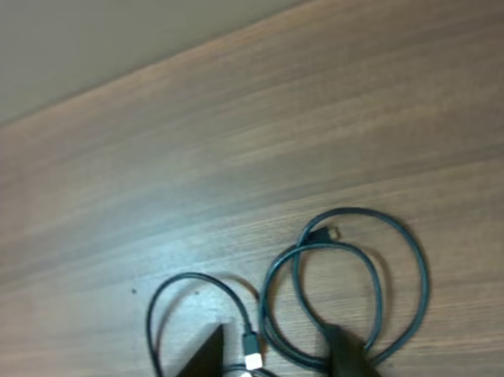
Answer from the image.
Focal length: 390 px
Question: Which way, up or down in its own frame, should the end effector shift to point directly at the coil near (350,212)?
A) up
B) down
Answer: B) down

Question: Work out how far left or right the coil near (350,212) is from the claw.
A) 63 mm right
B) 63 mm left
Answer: A) 63 mm right

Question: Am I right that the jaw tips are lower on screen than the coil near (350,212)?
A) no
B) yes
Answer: B) yes

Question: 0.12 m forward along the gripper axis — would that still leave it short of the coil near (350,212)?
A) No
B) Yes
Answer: B) Yes

